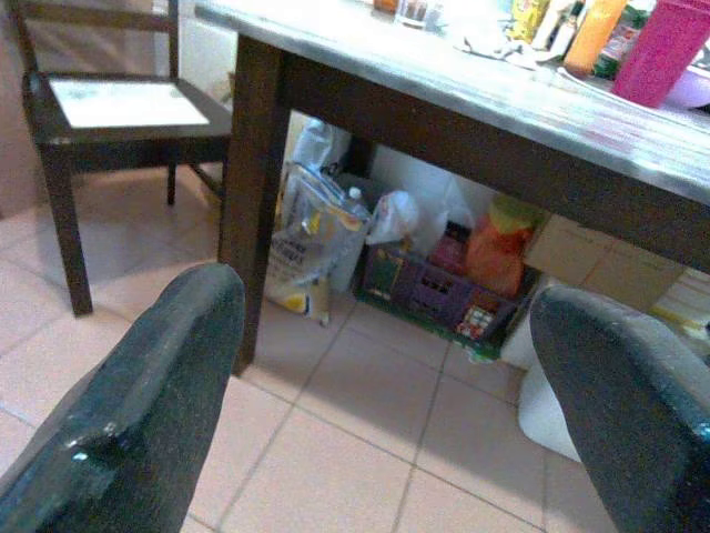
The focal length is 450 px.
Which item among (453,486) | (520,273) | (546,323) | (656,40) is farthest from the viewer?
(520,273)

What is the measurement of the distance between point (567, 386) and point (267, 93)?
0.58m

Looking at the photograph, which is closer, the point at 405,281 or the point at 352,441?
the point at 352,441

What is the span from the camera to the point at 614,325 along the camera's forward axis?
7.7cm

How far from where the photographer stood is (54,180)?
80.1cm

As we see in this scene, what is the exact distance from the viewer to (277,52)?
0.55 m

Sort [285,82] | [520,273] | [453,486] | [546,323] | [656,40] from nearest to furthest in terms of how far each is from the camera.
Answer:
[546,323], [285,82], [656,40], [453,486], [520,273]

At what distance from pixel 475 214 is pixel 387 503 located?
2.473 feet

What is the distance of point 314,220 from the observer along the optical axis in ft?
3.30

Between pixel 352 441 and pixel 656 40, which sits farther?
pixel 352 441

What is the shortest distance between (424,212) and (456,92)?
0.80 m

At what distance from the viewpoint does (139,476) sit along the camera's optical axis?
59 mm

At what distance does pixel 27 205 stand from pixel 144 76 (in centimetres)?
46.4

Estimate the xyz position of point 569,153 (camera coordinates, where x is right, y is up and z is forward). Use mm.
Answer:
(226, 120, 485)

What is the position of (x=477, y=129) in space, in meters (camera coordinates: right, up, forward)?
(0.133, 0.153, 0.509)

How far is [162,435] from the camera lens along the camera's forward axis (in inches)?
2.48

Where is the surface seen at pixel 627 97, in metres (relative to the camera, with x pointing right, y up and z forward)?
(0.446, 0.280, 0.750)

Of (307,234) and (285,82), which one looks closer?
(285,82)

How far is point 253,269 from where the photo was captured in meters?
0.78

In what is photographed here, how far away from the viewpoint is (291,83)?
57.8cm

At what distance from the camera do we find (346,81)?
1.779 feet

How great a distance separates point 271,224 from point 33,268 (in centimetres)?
66.4

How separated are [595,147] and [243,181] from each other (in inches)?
18.61
